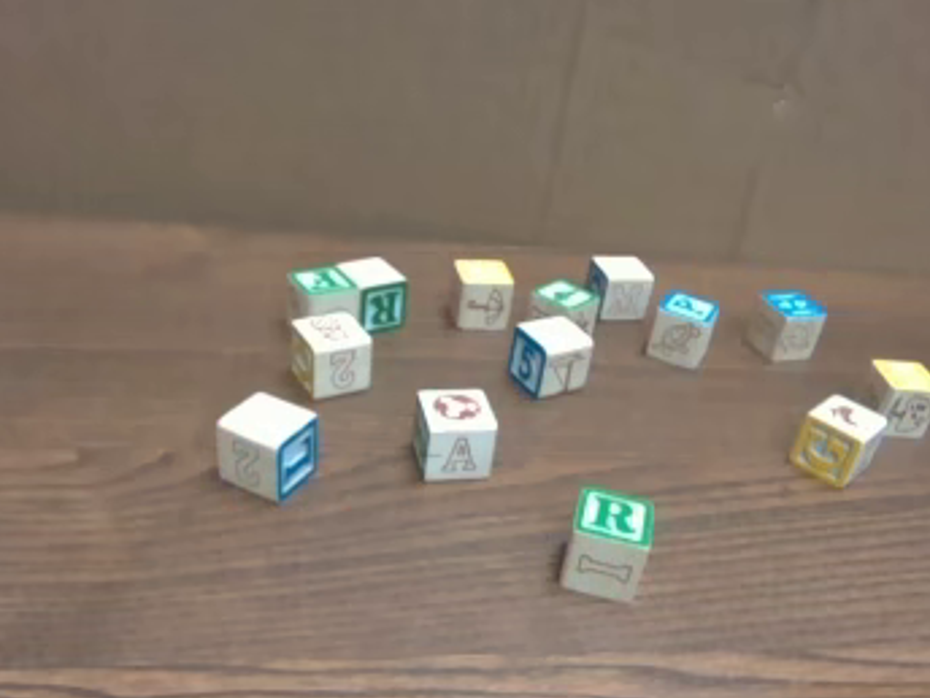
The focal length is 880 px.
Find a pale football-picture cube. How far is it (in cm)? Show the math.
Location: (268, 428)
Endpoints: (218, 428), (314, 464)
Apparent span = √((314 - 218)² + (464 - 428)²) = 103 px
Actual span ≈ 4.2 cm
Depth = focal length × actual span / apparent span = 880 × 4.2 / 103 = 35.9 cm
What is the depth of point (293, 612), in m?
0.321
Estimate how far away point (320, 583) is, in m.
0.334
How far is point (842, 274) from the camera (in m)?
0.656
